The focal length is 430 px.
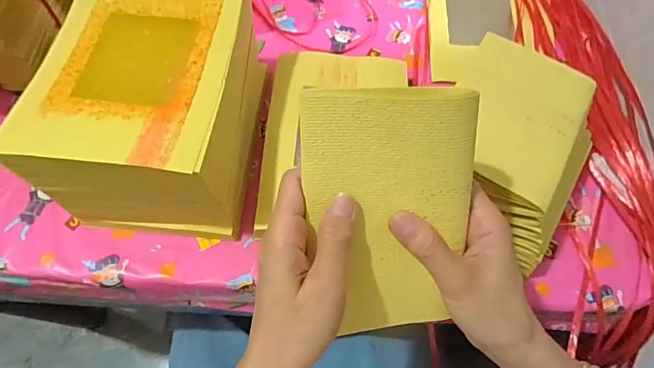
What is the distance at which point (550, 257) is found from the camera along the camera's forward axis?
44.0 centimetres

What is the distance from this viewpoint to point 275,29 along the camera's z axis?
57.7 cm

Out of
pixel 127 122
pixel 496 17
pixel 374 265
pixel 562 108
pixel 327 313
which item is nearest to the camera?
pixel 327 313

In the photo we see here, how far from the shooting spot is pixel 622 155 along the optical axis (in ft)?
1.526

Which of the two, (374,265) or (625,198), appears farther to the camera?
(625,198)

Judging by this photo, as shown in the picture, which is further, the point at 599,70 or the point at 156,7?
the point at 599,70

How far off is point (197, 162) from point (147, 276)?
0.163 meters

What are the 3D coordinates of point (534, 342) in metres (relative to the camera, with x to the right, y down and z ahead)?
(0.129, 0.098, 0.264)

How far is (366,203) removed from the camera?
0.270 metres

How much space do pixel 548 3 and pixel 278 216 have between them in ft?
1.752

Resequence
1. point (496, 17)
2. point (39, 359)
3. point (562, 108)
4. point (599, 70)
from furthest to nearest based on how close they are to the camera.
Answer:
point (39, 359), point (496, 17), point (599, 70), point (562, 108)

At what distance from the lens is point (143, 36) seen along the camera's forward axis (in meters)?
0.398

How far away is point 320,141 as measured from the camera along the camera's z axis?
10.12 inches

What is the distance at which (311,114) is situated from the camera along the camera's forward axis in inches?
9.90

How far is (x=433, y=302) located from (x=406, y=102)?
14.2cm

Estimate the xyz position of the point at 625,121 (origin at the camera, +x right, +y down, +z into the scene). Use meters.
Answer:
(0.334, -0.070, 0.477)

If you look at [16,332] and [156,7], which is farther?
[16,332]

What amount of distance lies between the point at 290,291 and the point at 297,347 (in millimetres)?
30

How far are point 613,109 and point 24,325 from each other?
1.350 metres

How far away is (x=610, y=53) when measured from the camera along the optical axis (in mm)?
538

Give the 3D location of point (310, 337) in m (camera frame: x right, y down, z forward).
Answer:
(-0.009, 0.084, 0.233)

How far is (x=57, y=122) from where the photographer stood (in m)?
0.341

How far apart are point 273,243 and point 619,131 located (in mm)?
431
